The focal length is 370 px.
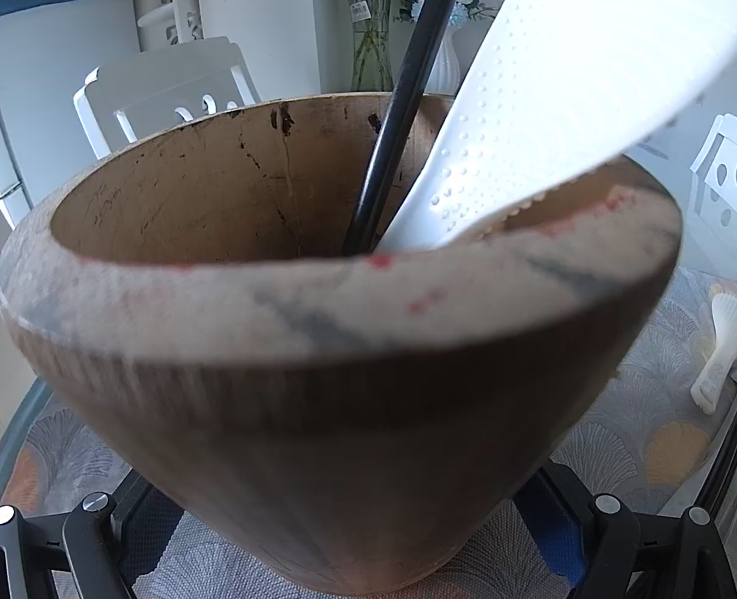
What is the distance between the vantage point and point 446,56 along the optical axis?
0.668 metres

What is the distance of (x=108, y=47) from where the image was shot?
63.4 cm

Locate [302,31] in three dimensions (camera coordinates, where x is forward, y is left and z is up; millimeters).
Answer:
(604, 126, 552)

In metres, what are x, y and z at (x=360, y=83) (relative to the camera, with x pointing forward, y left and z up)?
(0.743, 0.013, 0.494)

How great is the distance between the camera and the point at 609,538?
0.181ft

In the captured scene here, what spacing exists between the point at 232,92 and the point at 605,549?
69.5cm

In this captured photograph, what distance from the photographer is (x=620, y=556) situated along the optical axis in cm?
4.9

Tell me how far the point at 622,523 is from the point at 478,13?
888mm

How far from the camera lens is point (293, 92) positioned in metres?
0.708

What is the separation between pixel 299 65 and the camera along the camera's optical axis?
0.661 metres

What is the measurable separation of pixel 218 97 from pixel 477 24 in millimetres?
591

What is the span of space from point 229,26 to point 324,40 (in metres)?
0.219

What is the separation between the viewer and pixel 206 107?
0.472 metres

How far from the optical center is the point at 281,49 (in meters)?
0.638

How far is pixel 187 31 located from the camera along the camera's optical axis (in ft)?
1.925

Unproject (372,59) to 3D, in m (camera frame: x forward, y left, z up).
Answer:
(0.705, -0.015, 0.541)

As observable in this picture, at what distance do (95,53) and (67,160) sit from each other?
31.1 centimetres
